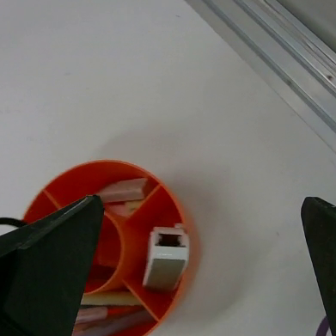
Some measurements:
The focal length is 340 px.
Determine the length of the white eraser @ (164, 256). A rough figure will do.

about 0.05 meters

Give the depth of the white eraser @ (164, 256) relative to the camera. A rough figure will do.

about 0.24 meters

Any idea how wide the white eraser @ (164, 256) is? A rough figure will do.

about 0.03 meters

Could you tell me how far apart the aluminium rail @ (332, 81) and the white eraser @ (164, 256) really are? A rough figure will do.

about 0.29 meters

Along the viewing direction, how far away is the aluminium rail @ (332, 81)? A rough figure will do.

about 0.40 meters

